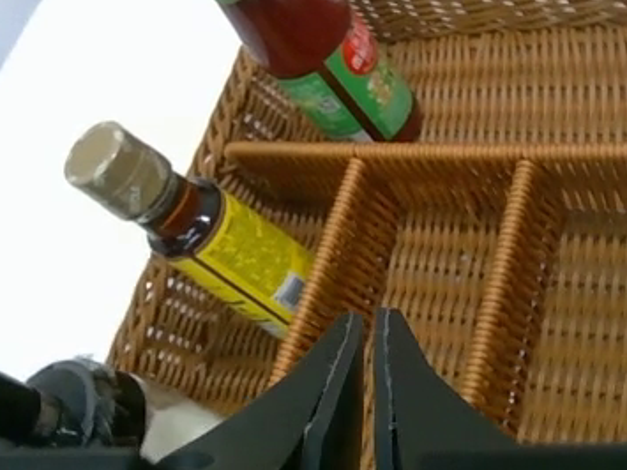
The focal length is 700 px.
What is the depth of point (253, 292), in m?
0.302
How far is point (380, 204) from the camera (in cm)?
34.3
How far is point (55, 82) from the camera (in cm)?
62.4
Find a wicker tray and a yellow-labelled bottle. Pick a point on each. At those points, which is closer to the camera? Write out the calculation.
Wicker tray: pixel (592, 239), depth ~ 31.0 cm
Yellow-labelled bottle: pixel (207, 234), depth ~ 27.5 cm
Comparison: 27.5 < 31.0
Closer: yellow-labelled bottle
